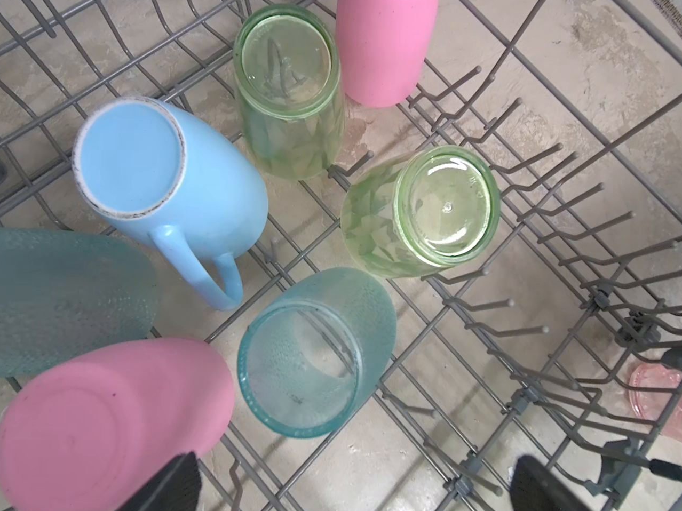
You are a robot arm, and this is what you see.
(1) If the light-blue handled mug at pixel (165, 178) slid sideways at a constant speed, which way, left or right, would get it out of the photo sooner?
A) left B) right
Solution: A) left
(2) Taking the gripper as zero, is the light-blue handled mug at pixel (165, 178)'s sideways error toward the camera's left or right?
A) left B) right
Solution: A) left
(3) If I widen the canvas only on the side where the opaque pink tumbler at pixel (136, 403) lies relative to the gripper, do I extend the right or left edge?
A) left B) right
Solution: A) left
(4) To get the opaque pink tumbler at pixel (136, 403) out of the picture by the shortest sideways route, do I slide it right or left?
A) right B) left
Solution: B) left
